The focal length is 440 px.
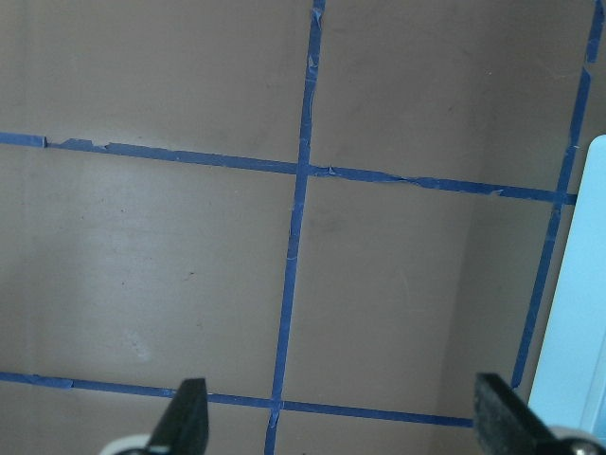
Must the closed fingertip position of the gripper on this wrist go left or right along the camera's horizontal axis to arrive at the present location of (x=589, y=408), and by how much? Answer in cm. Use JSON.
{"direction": "right", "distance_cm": 21.0}

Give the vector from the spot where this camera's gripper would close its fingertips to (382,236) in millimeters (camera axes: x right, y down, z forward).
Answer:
(58, -49, 251)

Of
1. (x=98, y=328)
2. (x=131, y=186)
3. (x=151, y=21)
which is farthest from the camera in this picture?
(x=98, y=328)

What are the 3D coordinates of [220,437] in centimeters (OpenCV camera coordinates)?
(-9.2, 22.1, 45.5)

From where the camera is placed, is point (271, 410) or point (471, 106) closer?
point (471, 106)

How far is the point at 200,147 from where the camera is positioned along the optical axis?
394mm

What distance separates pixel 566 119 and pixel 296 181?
0.809ft

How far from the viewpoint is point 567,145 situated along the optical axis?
392 millimetres

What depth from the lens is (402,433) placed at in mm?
453

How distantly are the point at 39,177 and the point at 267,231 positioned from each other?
21.5 centimetres

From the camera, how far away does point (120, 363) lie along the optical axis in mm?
438

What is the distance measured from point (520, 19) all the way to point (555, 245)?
204mm

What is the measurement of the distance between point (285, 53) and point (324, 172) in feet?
0.35

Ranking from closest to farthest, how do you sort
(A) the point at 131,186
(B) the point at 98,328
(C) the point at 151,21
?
(C) the point at 151,21
(A) the point at 131,186
(B) the point at 98,328

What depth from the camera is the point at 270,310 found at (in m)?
0.43

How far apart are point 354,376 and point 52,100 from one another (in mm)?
383

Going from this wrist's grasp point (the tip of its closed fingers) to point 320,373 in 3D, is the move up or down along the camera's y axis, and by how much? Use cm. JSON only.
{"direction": "down", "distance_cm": 8.9}

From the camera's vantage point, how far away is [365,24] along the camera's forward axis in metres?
0.37

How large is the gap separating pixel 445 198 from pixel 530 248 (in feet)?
0.32

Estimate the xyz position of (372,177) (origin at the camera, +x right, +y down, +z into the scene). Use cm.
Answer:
(5.8, -4.3, 39.9)

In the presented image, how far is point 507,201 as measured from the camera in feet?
1.32

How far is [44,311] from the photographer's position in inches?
16.82

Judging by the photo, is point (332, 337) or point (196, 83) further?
point (332, 337)

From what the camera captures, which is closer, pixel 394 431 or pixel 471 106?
pixel 471 106

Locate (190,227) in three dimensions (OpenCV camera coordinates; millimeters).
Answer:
(-110, 2, 409)

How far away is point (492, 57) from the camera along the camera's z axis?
37.7 cm

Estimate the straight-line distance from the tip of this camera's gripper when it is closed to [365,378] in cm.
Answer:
30.0
